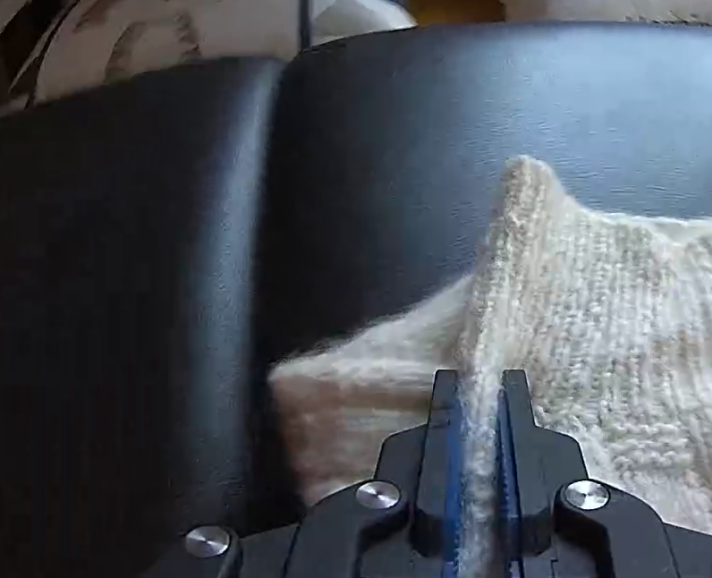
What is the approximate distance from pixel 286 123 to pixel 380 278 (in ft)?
0.376

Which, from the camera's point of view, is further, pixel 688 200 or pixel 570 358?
pixel 688 200

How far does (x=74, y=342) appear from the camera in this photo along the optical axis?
216 millimetres

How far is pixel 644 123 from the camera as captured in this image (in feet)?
0.797

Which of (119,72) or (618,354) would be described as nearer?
(618,354)

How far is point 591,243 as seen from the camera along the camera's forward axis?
16.0 centimetres

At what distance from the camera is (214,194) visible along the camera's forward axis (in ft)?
0.830

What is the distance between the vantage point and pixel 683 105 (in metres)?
0.248

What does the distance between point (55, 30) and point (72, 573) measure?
25.40 inches

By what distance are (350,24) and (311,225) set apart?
1.198 ft

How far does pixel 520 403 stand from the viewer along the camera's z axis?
106 millimetres

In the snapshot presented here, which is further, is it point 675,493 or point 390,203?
point 390,203

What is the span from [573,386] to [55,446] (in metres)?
0.189

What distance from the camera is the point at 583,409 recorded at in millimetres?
128

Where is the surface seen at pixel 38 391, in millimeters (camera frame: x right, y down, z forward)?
(-137, 45, 204)

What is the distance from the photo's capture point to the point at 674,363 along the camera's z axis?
0.432 feet

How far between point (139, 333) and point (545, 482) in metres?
0.177

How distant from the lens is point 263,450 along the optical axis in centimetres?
18.1

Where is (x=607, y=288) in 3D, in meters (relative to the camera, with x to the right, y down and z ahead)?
(0.074, 0.001, 0.150)

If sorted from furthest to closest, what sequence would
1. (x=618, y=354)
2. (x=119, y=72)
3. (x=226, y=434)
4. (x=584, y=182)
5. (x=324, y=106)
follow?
(x=119, y=72) → (x=324, y=106) → (x=584, y=182) → (x=226, y=434) → (x=618, y=354)

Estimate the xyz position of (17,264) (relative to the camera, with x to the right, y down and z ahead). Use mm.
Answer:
(-180, -8, 250)

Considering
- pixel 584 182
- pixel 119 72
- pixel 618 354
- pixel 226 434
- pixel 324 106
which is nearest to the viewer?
pixel 618 354

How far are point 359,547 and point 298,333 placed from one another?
133 millimetres
